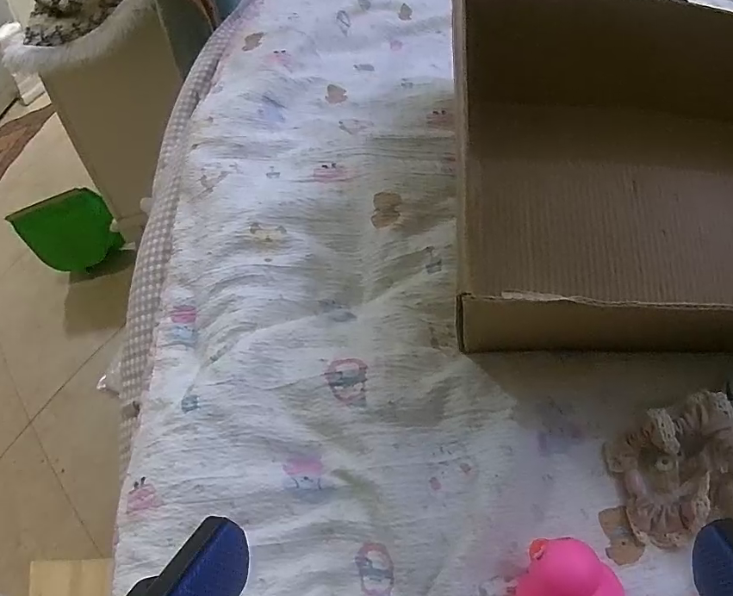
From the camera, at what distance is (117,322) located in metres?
1.036

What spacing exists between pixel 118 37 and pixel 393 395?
68.7 cm

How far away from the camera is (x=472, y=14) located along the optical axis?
0.863ft

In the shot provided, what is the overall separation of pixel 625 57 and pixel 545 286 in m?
0.155

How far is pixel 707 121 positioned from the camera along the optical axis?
0.308m

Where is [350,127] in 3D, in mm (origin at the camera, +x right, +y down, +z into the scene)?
(-16, -134, 404)

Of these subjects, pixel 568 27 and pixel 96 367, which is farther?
pixel 96 367

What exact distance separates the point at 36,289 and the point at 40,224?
24.6 centimetres

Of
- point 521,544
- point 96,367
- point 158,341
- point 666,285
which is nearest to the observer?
point 521,544

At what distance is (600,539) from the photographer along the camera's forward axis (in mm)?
199

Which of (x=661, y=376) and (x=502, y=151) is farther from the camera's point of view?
(x=502, y=151)

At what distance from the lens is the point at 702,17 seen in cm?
22.8

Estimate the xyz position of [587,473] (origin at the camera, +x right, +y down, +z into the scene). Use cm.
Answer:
(10.1, 8.1, 22.0)

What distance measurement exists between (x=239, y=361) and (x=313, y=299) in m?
0.064

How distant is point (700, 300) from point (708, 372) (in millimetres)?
50

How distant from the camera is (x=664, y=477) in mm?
205

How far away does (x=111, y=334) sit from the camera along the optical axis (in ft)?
3.351

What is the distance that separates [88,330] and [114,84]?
0.547m

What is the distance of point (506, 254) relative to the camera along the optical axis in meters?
0.299

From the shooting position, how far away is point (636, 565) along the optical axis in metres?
0.188

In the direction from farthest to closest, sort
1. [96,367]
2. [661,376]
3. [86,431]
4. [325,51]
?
[96,367], [86,431], [325,51], [661,376]

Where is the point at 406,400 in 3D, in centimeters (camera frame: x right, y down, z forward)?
(1.9, 4.9, 24.9)

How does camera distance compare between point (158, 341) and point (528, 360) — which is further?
point (158, 341)
